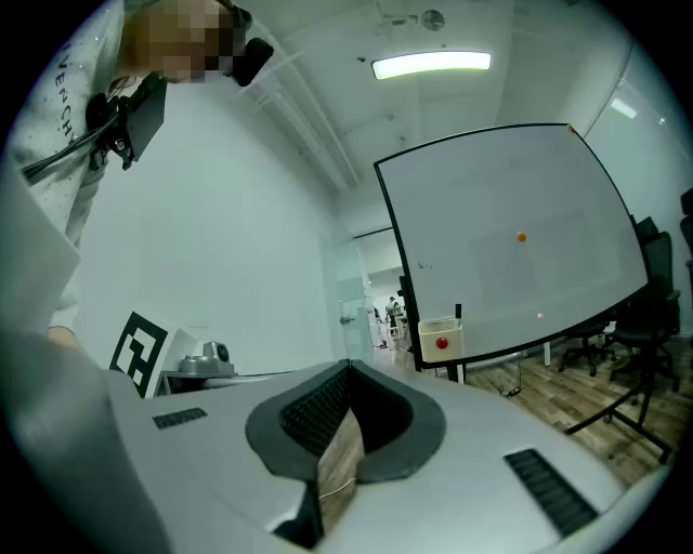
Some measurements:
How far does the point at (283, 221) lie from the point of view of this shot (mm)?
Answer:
approx. 1567 mm
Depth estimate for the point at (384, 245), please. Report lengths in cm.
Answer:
approx. 388.2 cm
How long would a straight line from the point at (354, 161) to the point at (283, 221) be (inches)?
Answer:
approx. 75.8 in
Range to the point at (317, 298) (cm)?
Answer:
approx. 175.6 cm
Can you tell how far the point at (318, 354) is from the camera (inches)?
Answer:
approx. 59.7 in
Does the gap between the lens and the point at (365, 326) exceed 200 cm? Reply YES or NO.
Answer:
YES
